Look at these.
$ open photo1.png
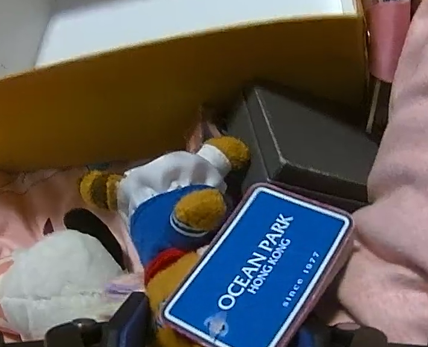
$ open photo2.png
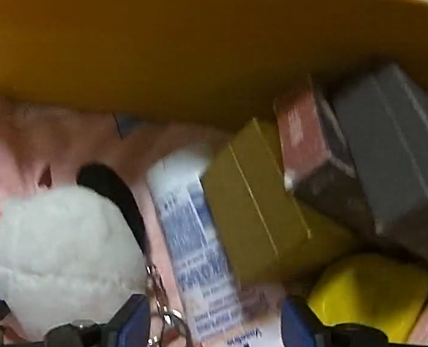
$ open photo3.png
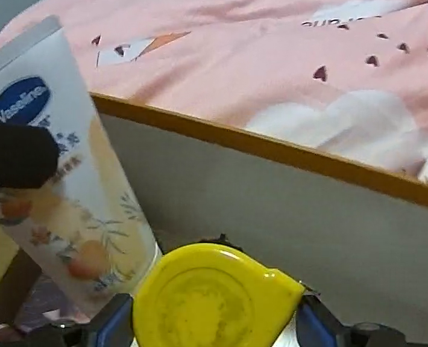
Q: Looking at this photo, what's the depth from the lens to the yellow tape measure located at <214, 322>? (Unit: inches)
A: Approximately 5.2 inches.
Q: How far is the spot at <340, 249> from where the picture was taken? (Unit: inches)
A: Approximately 8.7 inches.
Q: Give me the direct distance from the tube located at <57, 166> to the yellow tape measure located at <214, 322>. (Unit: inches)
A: Approximately 2.6 inches.
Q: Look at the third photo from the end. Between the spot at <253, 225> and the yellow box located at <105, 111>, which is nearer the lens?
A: The spot at <253, 225>.
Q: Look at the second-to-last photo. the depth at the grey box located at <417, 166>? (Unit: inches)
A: Approximately 5.3 inches.
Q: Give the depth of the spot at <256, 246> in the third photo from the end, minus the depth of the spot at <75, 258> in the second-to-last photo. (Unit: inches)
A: -2.6 inches.
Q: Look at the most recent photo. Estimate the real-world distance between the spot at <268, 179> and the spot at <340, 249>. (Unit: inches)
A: Approximately 2.2 inches.
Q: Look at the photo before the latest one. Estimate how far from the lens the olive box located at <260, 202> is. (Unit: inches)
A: Approximately 7.1 inches.
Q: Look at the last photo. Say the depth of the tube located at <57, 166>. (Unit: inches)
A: Approximately 5.1 inches.
